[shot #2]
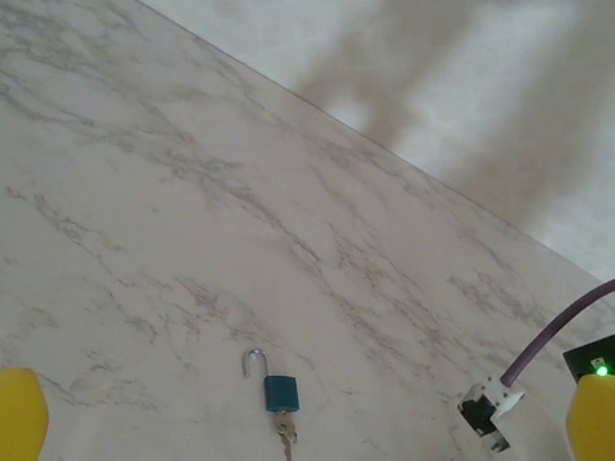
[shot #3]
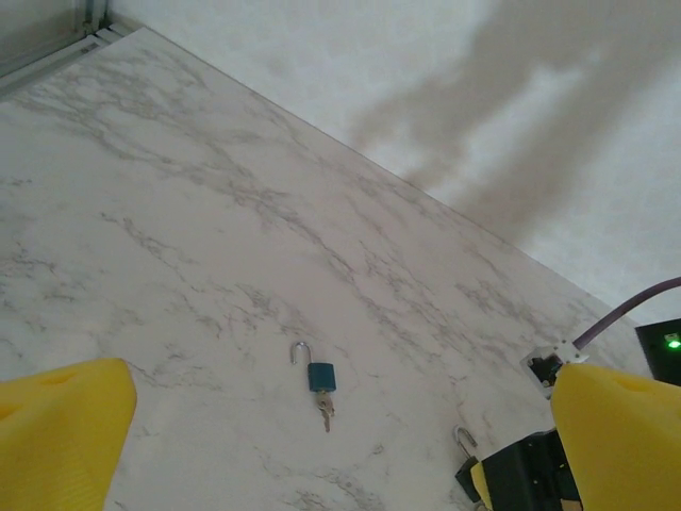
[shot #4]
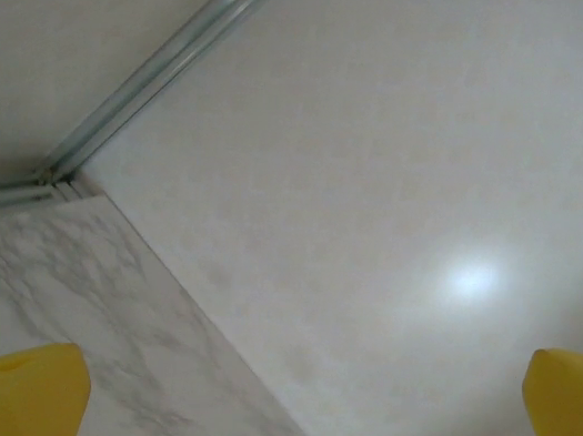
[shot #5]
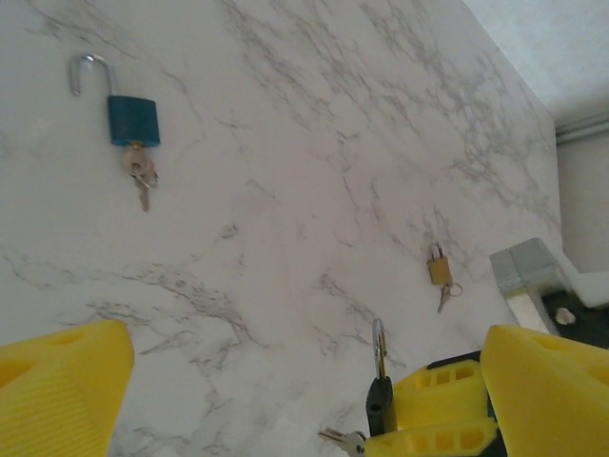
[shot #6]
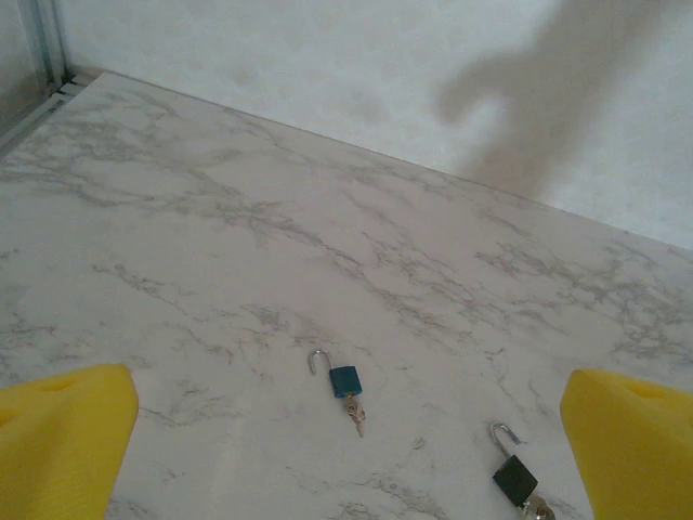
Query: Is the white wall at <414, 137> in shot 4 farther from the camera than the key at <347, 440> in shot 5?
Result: Yes.
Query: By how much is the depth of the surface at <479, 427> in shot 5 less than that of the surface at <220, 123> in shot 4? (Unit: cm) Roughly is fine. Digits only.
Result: 42
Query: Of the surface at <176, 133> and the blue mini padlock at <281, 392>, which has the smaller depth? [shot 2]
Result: blue mini padlock at <281, 392>
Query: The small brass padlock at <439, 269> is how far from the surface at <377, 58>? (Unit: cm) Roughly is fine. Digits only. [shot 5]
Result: 22
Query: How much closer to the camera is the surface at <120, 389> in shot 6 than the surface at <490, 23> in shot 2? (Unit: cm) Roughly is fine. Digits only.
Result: 46
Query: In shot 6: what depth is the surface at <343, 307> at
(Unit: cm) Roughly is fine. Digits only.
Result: 44
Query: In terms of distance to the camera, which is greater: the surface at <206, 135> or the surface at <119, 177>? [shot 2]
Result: surface at <206, 135>
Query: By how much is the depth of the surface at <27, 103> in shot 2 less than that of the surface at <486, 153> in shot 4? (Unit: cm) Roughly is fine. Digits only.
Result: 8
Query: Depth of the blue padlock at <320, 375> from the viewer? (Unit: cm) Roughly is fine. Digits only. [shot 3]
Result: 38
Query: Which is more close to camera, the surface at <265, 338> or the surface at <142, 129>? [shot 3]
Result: surface at <265, 338>
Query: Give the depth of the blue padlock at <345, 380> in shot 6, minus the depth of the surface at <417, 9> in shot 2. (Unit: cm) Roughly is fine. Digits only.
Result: -18
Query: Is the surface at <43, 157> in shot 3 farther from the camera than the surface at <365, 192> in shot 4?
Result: No.
